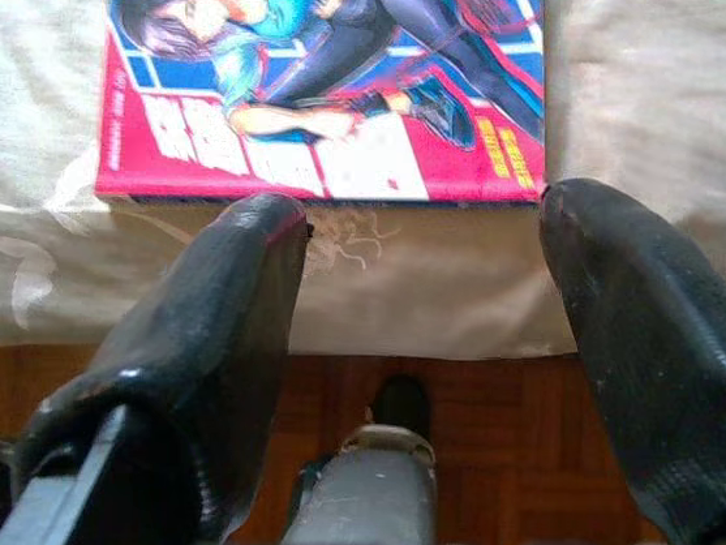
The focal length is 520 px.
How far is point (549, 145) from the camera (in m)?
0.248
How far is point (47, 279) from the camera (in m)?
0.266
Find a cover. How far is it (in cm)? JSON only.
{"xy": [326, 71], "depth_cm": 24.3}
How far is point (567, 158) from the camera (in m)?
0.247
